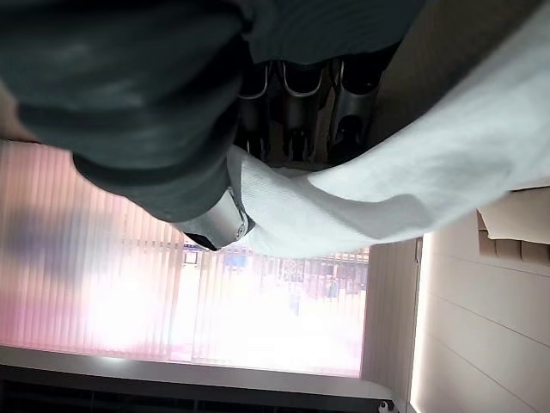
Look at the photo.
Depth estimate for point x=73, y=123, please. Use centimeters.
Answer:
7.2
How far back from the lens is point x=168, y=23, in centimeters?
Answer:
6.2
Tell me which of point x=145, y=120 and point x=351, y=49 is more distant from the lens.
Answer:
point x=351, y=49
